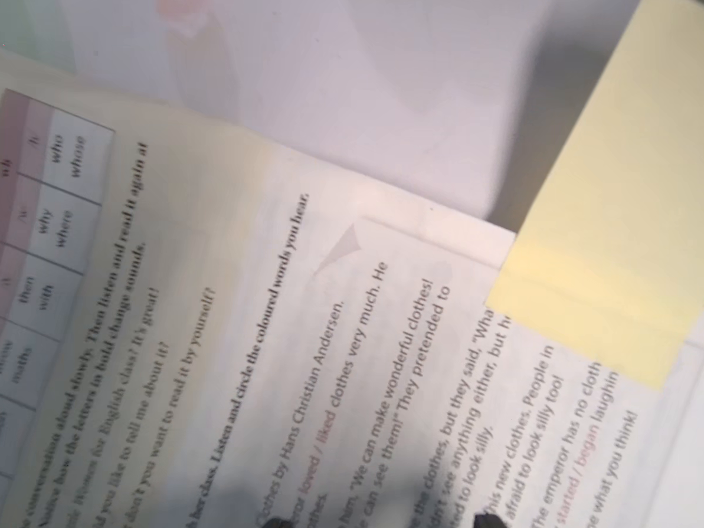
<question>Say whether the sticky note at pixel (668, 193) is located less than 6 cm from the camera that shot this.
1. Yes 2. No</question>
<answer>2. No</answer>
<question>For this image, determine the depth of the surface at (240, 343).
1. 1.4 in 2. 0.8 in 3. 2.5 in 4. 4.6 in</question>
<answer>4. 4.6 in</answer>
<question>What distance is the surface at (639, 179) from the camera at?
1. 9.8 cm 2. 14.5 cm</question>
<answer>1. 9.8 cm</answer>
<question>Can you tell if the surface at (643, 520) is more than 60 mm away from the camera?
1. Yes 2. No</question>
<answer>1. Yes</answer>
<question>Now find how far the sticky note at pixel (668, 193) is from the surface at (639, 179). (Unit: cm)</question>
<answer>0.8 cm.</answer>
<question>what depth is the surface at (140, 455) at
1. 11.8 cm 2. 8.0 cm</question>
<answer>1. 11.8 cm</answer>
